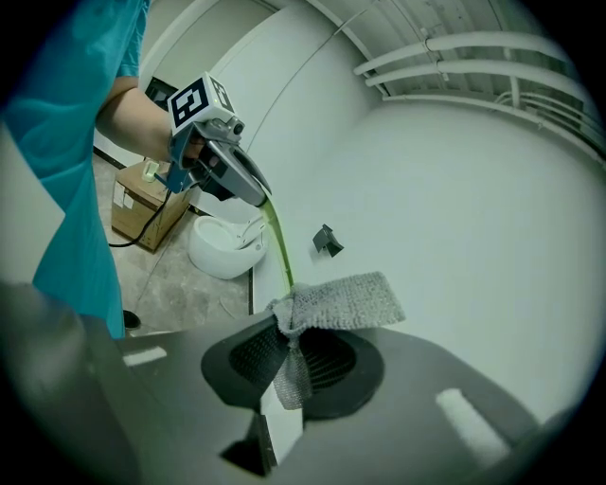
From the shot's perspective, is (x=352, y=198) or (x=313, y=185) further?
(x=313, y=185)

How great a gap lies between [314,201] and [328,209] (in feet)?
0.774

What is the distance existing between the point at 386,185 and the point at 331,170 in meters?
0.669

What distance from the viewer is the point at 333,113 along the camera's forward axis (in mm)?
1254

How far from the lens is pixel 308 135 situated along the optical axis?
137.0 cm

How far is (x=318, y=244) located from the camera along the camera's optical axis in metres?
0.851

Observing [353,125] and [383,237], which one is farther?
[353,125]

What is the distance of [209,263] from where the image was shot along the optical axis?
1098 mm

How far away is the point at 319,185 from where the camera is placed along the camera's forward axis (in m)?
1.333

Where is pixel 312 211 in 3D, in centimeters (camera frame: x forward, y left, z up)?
(121.8, -9.4, 23.9)

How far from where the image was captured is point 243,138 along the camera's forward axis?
1255mm

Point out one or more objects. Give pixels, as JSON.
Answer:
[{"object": "cloth", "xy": [347, 301]}]

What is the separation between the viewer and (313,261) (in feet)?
3.139

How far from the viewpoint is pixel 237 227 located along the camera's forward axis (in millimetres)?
1341

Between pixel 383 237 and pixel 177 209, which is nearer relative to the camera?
pixel 383 237

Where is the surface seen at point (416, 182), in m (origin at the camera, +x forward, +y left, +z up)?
(0.630, -0.628, 0.313)

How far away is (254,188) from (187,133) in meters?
0.113

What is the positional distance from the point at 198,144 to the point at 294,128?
157.0 centimetres
